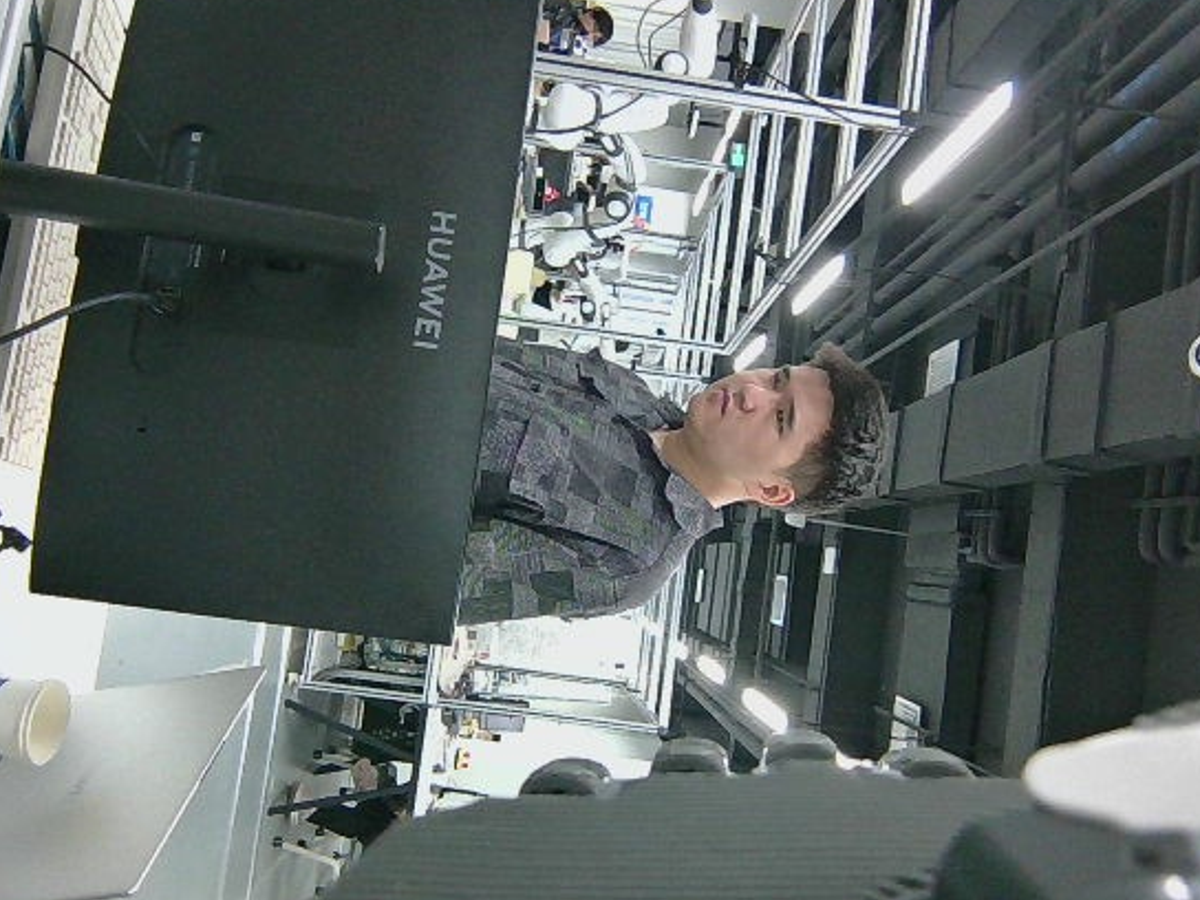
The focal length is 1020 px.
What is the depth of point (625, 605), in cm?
130.5
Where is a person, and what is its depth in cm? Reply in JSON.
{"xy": [640, 473], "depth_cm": 129.4}
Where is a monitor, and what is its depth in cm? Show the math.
Position in the image: (265, 298)
Edge pixels: (77, 253), (496, 311)
Size in the image = √((496 − 77)² + (311 − 253)²) = 423 px
Physical size ≈ 32.1 cm
Depth = focal length × physical size / size in the image = 1020 × 32.1 / 423 = 77.4 cm
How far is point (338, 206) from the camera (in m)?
0.787
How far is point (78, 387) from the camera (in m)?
0.772
